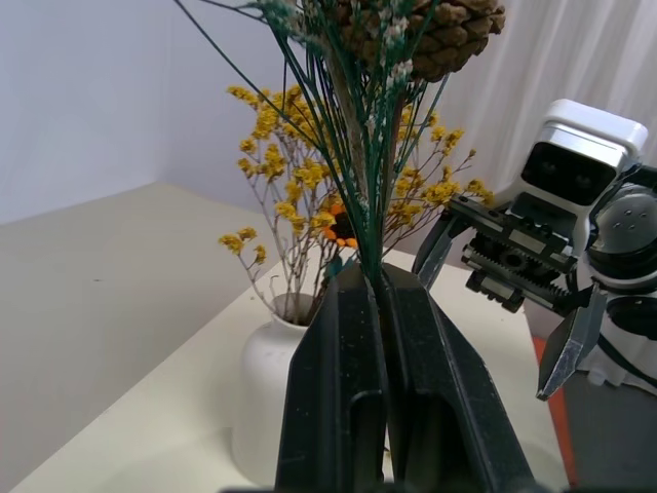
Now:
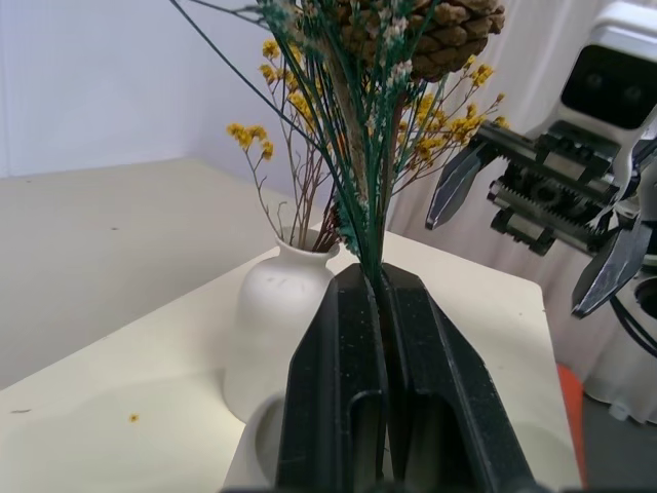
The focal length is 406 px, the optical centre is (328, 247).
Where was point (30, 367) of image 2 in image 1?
[37, 456]
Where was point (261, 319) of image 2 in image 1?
[264, 393]
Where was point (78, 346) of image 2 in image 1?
[82, 424]
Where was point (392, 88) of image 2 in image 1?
on the gripper
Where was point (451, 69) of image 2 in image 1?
on the gripper
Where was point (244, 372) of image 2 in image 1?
[252, 439]
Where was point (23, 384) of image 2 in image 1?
[32, 477]
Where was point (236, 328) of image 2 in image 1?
[240, 399]
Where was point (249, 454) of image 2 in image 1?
out of view
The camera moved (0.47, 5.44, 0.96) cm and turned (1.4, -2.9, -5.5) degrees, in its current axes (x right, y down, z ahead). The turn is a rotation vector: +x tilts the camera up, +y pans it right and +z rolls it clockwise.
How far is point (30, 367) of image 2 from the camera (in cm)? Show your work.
Match in image 1: (37, 456)
Lens distortion: small
Without the rotation = (37, 456) rotated by (-1.4, 2.9, 5.5) degrees = (45, 434)
Shift in y = 434 − 367 = 67 px
Pixels from centre = 434 − 247 = 187 px
Depth = (focal length × move down − pixels from centre × move ahead) / shift = (406 × 5.44 − 187 × 0.96) / 67 = (2208.64 − 179.52) / 67 = 2029.12 / 67 = 30.3 cm
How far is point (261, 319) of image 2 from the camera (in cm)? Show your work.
Match in image 1: (264, 393)
Lens distortion: small
Without the rotation = (264, 393) rotated by (-1.4, 2.9, 5.5) degrees = (270, 397)
Shift in y = 397 − 319 = 78 px
Pixels from centre = 397 − 247 = 150 px
Depth = (focal length × move down − pixels from centre × move ahead) / shift = (406 × 5.44 − 150 × 0.96) / 78 = (2208.64 − 144) / 78 = 2064.64 / 78 = 26.5 cm
